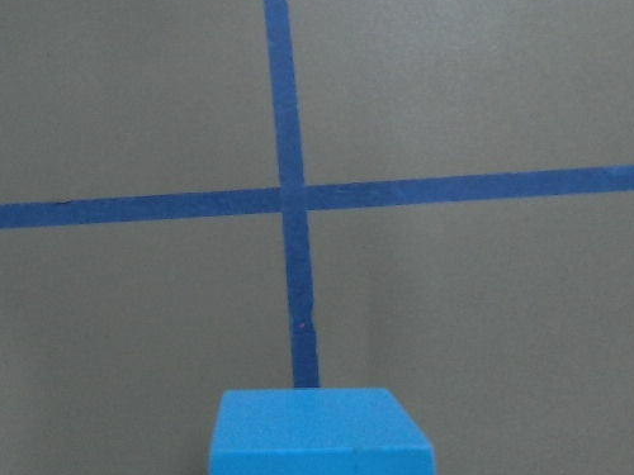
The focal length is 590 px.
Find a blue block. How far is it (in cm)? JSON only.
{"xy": [284, 443], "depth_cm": 13.3}
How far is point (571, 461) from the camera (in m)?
0.211
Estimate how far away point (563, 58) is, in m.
0.231
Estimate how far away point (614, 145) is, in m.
0.226
